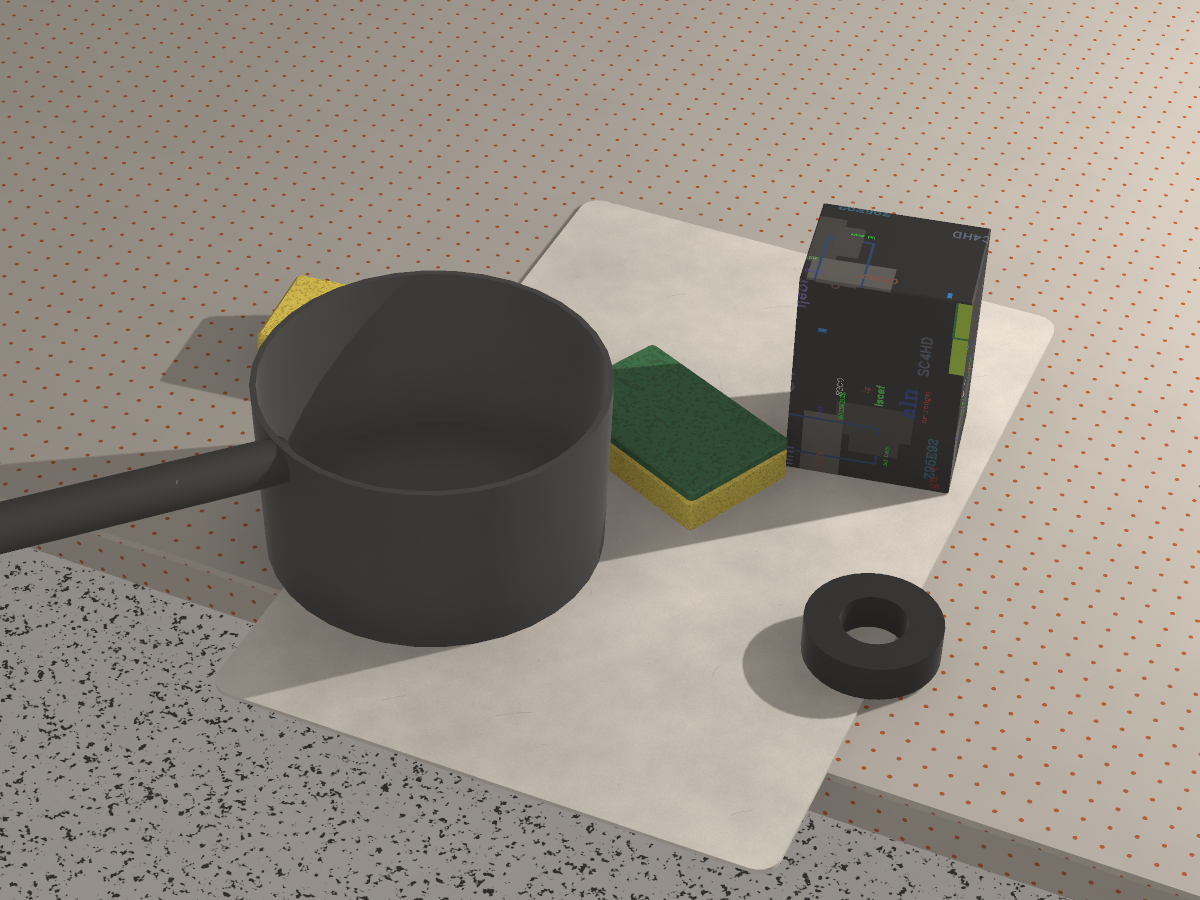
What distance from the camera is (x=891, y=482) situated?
4.613 ft

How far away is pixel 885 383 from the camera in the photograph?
4.490 ft

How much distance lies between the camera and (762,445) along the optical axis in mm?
1389

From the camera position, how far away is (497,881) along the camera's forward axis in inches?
88.72

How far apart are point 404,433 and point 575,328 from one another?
0.122m

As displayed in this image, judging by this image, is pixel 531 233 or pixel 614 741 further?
pixel 531 233

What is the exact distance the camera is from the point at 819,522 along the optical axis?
1384 mm

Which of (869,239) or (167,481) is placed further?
(869,239)

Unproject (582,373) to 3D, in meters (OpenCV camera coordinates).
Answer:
(-0.008, -0.037, 1.362)

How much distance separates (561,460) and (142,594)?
1303 mm

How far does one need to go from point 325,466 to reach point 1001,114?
510 millimetres

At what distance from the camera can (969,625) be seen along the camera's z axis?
133.2 cm

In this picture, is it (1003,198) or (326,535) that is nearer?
(326,535)

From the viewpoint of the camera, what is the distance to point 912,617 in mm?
1305

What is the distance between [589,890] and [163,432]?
918 mm

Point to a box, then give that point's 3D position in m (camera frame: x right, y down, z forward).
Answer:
(885, 346), at (0.137, -0.050, 1.355)

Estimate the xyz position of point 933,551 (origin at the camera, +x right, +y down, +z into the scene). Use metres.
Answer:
(0.162, 0.049, 1.369)

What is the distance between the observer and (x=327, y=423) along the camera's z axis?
140.4 centimetres
